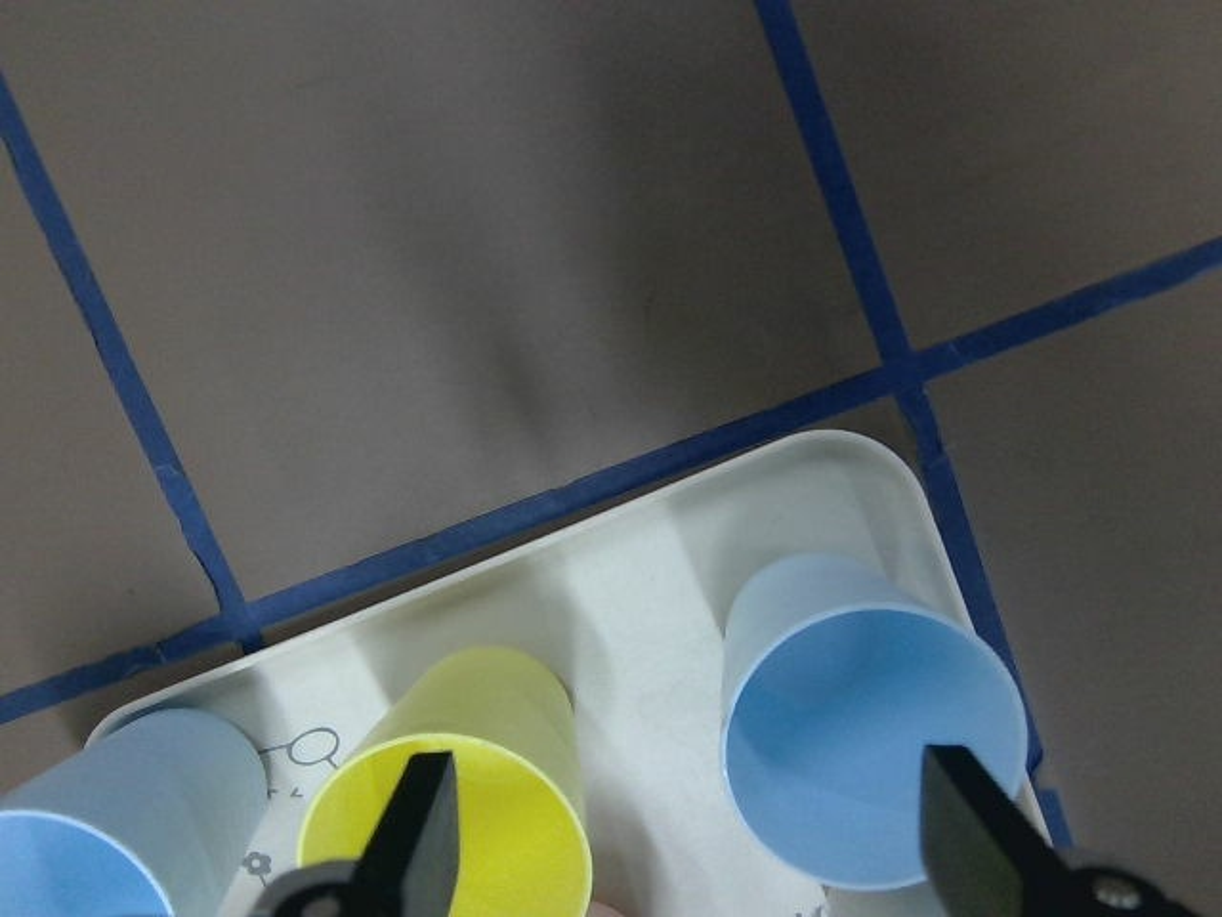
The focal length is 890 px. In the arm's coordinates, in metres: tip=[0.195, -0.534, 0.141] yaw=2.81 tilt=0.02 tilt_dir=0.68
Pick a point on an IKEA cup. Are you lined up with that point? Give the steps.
IKEA cup: pixel (485, 705)
Going straight down, the gripper lands at: (661, 576)
Offset right in the image ≈ -0.050 m
Offset up in the image ≈ -0.019 m
Image right, in the arm's axes = (cos(yaw), sin(yaw)) = (cos(2.81), sin(2.81)) = (-0.946, 0.326)
Image up, in the arm's axes = (-sin(yaw), cos(yaw)) = (-0.326, -0.946)
Move = offset right × image right + offset up × image up = -0.050 × (-0.946, 0.326) + (-0.019) × (-0.326, -0.946) = (0.053, 0.002) m
Goal = tip + move = (0.195, -0.534) + (0.053, 0.002) = (0.248, -0.532) m
Length of the move = √(0.053² + 0.002²) = 0.053 m
Lined up (within 0.02 m)? 0.053 ≥ 0.02, so no
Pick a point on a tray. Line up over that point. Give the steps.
Tray: pixel (617, 600)
Going straight down, the gripper lands at: (661, 576)
Offset right in the image ≈ -0.015 m
Offset up in the image ≈ -0.008 m
Image right, in the arm's axes = (cos(yaw), sin(yaw)) = (cos(2.81), sin(2.81)) = (-0.946, 0.326)
Image up, in the arm's axes = (-sin(yaw), cos(yaw)) = (-0.326, -0.946)
Move = offset right × image right + offset up × image up = -0.015 × (-0.946, 0.326) + (-0.008) × (-0.326, -0.946) = (0.017, 0.003) m
Goal = tip + move = (0.195, -0.534) + (0.017, 0.003) = (0.212, -0.531) m
Length of the move = √(0.017² + 0.003²) = 0.017 m
Lined up already (within 0.02 m)? 0.017 < 0.02, so yes
